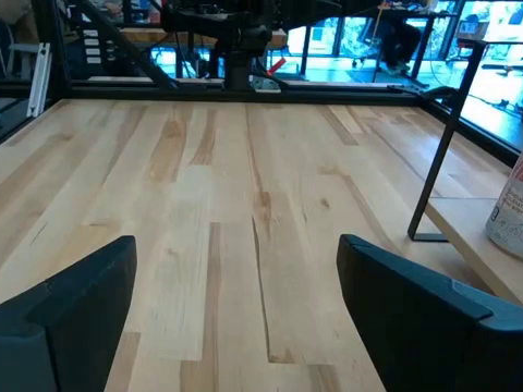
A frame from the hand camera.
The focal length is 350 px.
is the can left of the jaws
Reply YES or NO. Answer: NO
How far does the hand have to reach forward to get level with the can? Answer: 12.8 cm
